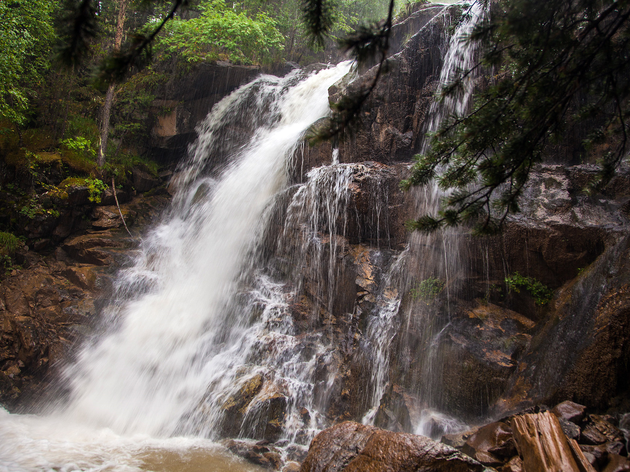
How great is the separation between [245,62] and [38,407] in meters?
14.2

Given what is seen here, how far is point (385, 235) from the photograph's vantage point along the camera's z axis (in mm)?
8251

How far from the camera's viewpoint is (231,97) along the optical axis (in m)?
14.5

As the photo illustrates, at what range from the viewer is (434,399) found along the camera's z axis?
5.82 meters

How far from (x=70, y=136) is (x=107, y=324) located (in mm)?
7118

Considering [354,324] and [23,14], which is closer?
[354,324]

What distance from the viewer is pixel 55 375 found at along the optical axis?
7.33 m

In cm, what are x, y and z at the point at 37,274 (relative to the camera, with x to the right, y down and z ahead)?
(-738, 101, 891)

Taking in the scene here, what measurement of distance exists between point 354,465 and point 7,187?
11.5m

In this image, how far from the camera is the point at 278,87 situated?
1484 centimetres

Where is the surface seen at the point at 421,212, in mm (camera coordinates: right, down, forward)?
(2472, -535, 7868)

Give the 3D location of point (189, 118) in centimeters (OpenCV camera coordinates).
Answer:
(-531, -498, 1429)

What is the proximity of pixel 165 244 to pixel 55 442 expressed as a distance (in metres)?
6.26

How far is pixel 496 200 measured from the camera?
2976 mm

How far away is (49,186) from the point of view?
9.87 m

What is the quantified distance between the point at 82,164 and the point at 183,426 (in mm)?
8997

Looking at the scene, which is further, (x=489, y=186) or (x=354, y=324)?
(x=354, y=324)

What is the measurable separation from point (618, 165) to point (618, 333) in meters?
3.06

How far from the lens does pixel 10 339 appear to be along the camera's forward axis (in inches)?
291

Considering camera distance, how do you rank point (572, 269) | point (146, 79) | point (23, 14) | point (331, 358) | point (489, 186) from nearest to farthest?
1. point (489, 186)
2. point (572, 269)
3. point (331, 358)
4. point (23, 14)
5. point (146, 79)

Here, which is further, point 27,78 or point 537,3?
point 27,78

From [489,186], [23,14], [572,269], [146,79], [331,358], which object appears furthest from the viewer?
[146,79]

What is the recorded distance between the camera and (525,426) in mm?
3702
